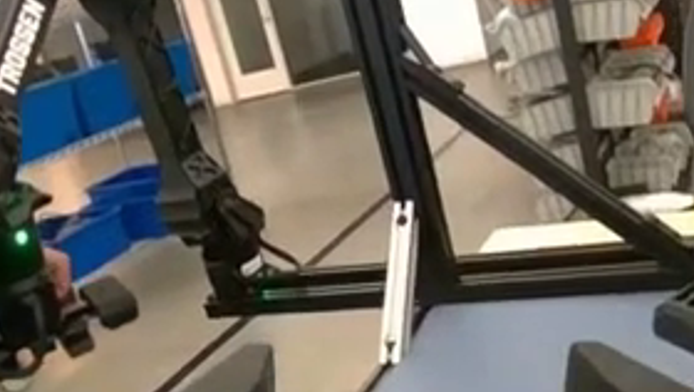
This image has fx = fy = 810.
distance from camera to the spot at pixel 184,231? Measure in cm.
approx. 78.9 centimetres

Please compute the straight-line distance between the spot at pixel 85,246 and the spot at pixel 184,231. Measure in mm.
approx. 2645 millimetres

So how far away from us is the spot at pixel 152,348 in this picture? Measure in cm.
approx. 297.5 centimetres

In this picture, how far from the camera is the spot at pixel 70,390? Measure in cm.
approx. 279.3 centimetres

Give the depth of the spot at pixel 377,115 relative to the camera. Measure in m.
approx. 0.688 metres

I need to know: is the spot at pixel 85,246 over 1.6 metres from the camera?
yep

